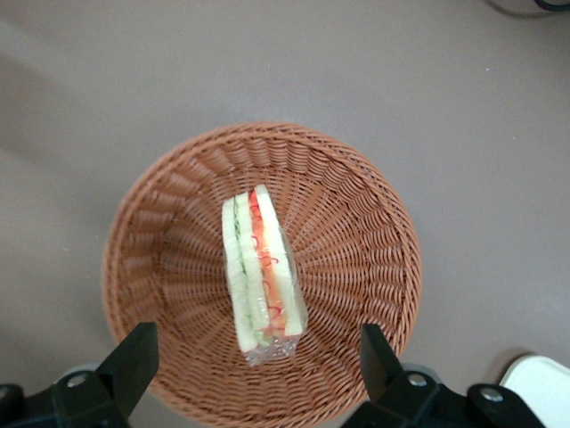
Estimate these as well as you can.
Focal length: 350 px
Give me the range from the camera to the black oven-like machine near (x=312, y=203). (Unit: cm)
not found

Where in the image can you see the basket?
(x=356, y=223)

